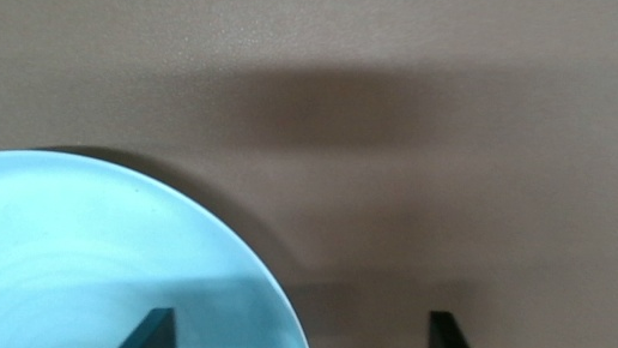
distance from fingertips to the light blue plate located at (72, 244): 3.5 inches
